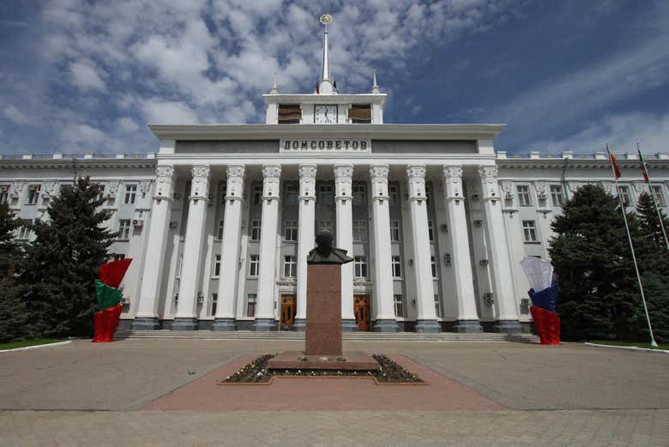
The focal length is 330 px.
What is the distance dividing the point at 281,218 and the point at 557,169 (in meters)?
25.7

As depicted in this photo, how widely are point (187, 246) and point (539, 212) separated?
30.3 metres

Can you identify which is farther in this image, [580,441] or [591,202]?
[591,202]

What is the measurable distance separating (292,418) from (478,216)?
27687 millimetres

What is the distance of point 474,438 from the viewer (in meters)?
4.14

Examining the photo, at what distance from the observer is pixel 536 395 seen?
6.59 metres

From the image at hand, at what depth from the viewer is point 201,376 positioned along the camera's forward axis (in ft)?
27.5

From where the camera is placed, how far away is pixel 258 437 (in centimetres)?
417

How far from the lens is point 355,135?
2827cm

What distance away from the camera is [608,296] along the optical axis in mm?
20812

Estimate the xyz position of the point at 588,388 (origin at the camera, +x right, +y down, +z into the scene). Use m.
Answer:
(5.58, 3.61, 7.32)

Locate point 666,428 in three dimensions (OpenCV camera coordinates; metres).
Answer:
(4.64, 2.86, 4.65)

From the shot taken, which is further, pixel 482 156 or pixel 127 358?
pixel 482 156

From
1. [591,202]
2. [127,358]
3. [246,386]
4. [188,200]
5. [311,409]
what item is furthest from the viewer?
[188,200]

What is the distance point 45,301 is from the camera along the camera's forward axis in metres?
21.2

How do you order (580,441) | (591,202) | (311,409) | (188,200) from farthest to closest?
(188,200) > (591,202) > (311,409) > (580,441)

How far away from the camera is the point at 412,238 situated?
28172mm

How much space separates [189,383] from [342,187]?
2116 cm

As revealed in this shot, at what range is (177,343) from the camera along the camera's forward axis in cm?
1919

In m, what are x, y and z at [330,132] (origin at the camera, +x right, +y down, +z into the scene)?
(-0.32, -7.65, 28.06)

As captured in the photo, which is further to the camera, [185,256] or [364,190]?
[364,190]

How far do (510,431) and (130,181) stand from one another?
34839mm

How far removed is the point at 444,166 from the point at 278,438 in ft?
87.3
